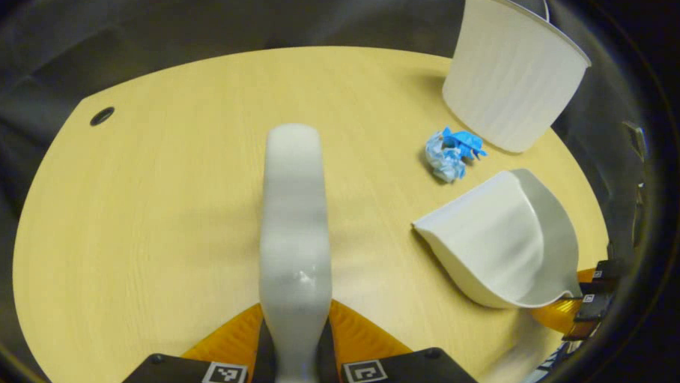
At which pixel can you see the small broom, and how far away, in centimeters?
(294, 219), 11.6 centimeters

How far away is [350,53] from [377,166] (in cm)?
35.7

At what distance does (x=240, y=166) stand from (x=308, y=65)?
284 mm

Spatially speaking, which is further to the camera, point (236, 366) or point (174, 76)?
point (174, 76)

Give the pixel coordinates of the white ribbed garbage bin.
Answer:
(510, 73)

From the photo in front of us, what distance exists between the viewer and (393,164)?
26.7cm

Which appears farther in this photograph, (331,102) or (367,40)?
(367,40)

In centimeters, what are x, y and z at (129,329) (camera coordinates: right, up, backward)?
(-17.4, -14.1, -11.2)

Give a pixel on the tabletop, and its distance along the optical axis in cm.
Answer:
(158, 219), 18.1 cm

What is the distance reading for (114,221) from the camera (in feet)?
0.54

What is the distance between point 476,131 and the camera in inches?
12.85

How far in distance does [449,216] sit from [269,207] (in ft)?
0.62

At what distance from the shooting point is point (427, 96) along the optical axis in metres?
0.38

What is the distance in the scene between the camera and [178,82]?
0.32 meters

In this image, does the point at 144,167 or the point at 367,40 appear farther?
the point at 367,40

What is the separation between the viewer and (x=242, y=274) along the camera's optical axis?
0.563 ft

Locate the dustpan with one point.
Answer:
(499, 241)

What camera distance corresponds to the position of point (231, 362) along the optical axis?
0.07m

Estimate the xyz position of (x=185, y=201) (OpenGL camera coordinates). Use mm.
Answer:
(-149, -11, -198)

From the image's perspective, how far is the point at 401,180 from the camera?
0.840 ft

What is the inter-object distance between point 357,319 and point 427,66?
1.916 ft

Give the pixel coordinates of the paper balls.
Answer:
[450,150]
